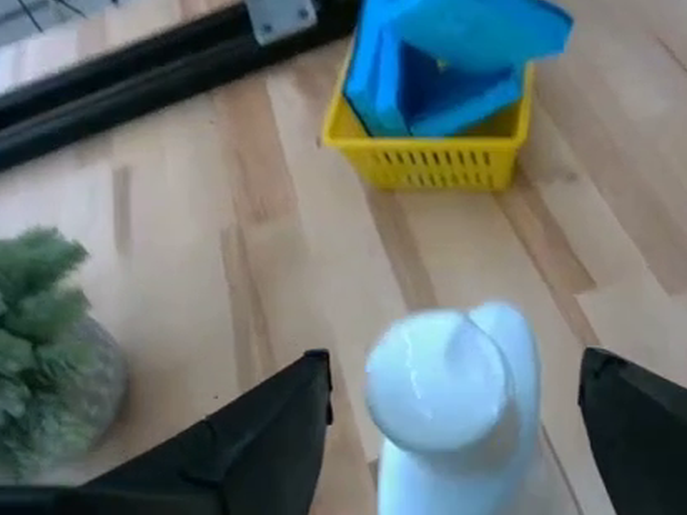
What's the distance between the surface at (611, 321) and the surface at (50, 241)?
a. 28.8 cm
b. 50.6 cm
a. 28.8 cm
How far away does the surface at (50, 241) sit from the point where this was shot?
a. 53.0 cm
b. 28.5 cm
b. 28.5 cm
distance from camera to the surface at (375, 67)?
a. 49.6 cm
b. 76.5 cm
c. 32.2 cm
c. 32.2 cm
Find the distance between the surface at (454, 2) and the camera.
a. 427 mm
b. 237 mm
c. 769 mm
b. 237 mm
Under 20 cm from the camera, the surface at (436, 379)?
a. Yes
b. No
a. Yes
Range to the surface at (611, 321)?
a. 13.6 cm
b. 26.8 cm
b. 26.8 cm
